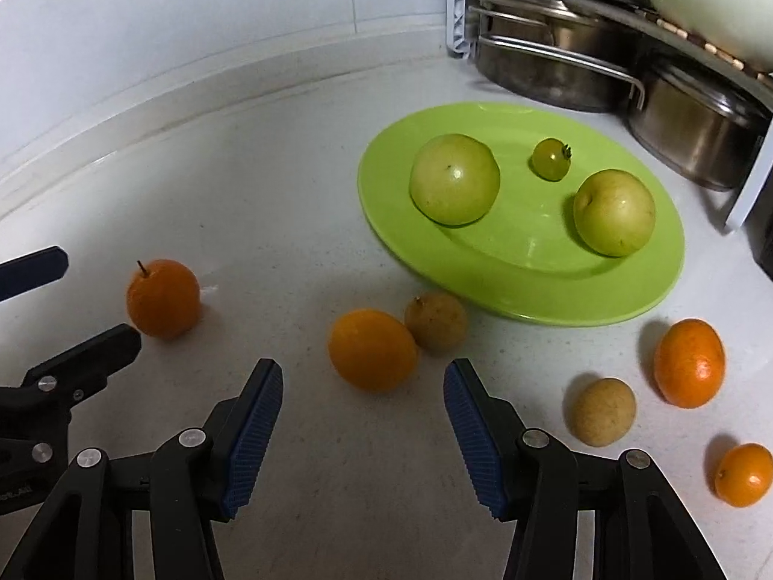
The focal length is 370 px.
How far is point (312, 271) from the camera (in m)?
0.200
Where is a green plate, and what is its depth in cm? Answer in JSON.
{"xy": [523, 263], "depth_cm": 18.4}
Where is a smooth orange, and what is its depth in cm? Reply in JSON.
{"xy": [372, 350], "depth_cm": 13.6}
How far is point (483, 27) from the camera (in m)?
0.326
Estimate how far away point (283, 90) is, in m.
0.387
